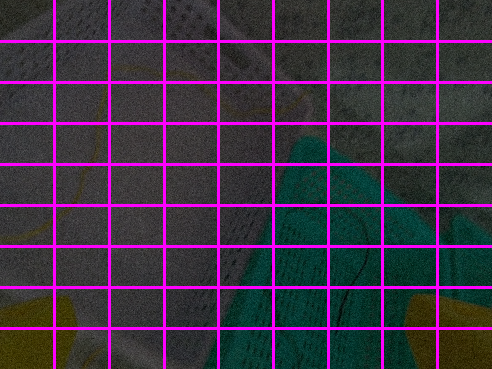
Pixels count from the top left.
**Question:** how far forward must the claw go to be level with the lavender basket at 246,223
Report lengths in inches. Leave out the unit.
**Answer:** 8.4

